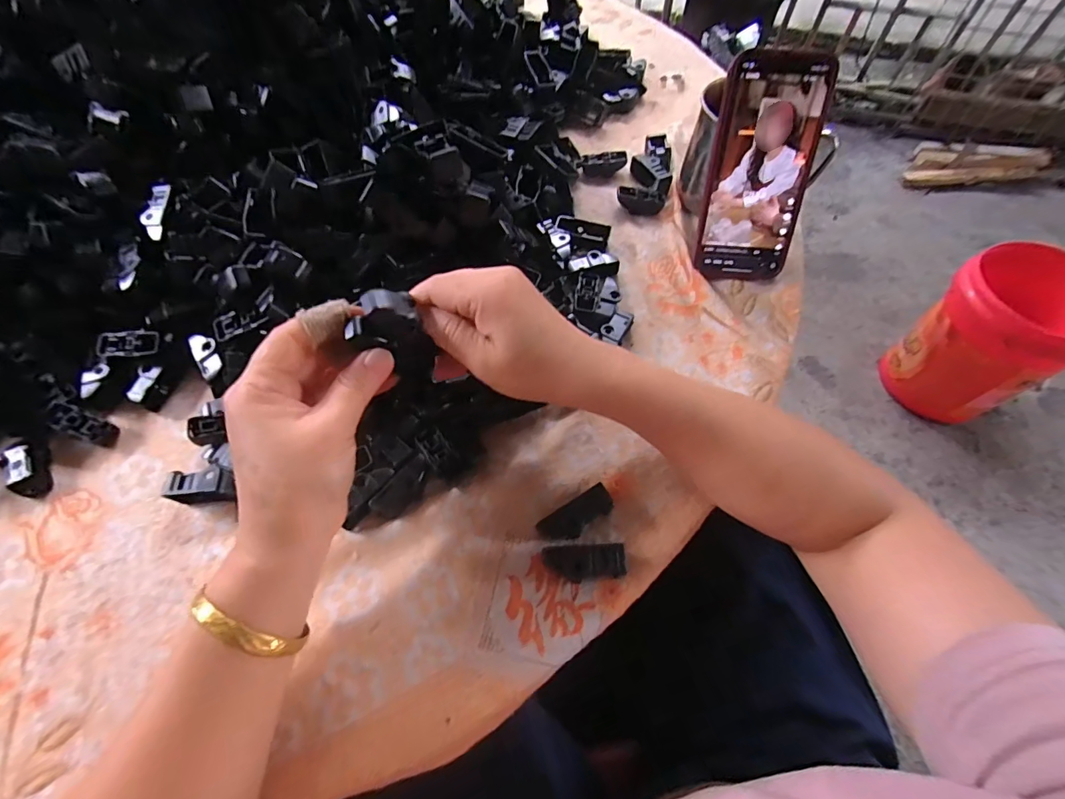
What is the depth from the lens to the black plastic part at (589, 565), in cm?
27.6
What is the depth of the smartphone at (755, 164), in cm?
35.0
